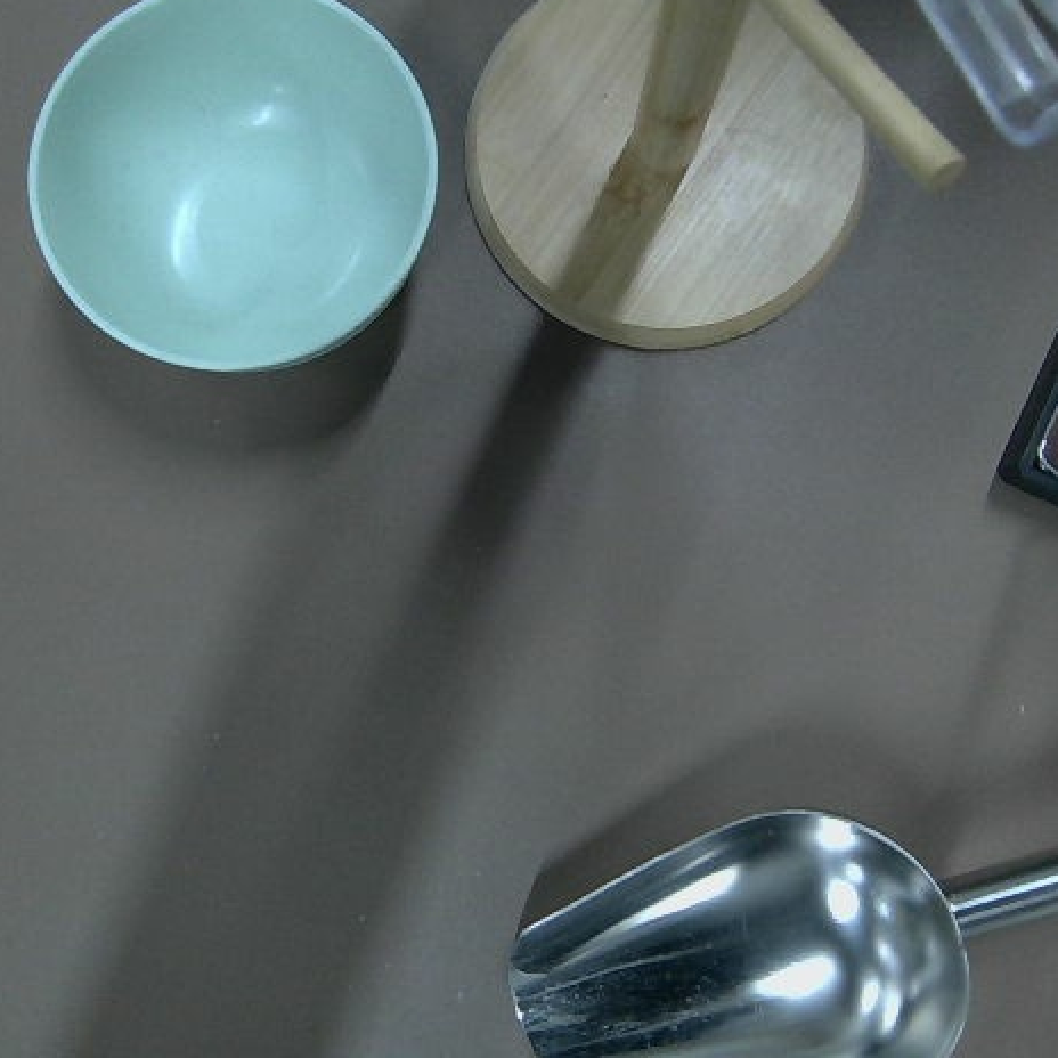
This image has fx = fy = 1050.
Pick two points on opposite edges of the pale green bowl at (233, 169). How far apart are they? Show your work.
Real span: about 13.5 cm
Edges: (28, 175), (438, 175)
Span in the image = 438 - 28 = 410 px
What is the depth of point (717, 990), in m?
0.354
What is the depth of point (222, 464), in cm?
39.1
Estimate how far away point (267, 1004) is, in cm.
37.1
